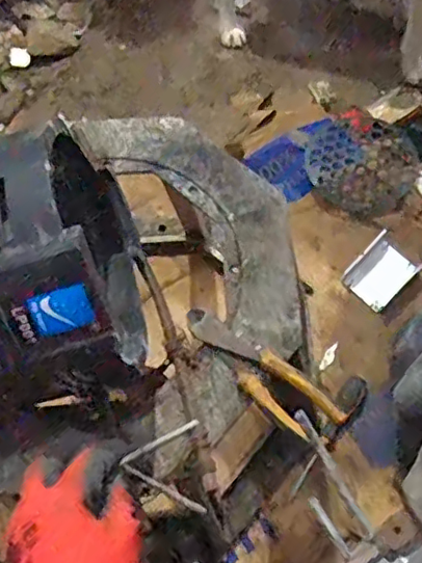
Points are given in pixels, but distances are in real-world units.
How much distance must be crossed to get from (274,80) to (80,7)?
49.7cm

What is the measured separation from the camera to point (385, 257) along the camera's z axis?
3.254 ft

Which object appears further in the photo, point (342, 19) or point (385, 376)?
point (342, 19)

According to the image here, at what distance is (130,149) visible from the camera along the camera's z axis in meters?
0.691

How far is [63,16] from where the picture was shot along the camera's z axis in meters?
1.317

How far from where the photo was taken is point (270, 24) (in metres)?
1.249

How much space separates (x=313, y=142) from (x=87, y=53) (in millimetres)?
545

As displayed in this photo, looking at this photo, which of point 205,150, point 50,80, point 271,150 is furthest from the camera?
point 50,80

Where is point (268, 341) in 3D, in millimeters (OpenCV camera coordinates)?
(56, 57, 597)

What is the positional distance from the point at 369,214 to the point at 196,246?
0.293m

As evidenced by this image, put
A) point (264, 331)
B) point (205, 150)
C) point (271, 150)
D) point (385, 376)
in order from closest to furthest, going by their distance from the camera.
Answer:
point (264, 331) < point (205, 150) < point (385, 376) < point (271, 150)

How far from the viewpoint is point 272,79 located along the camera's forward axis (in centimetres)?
117.1

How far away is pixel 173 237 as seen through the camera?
3.308 ft

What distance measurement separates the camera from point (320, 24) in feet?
4.058

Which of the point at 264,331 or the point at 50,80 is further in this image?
the point at 50,80

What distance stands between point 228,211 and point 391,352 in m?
0.416

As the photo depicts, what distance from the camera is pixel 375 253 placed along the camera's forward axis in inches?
39.09

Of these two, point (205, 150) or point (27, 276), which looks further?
point (205, 150)

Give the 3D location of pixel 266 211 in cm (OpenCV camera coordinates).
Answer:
(6.0, -7.6, 65.7)

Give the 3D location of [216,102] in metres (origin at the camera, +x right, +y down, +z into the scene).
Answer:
(0.011, -0.354, 1.189)

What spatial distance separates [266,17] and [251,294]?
0.850 m

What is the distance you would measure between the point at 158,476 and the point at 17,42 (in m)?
1.057

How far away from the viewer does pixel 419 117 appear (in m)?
1.046
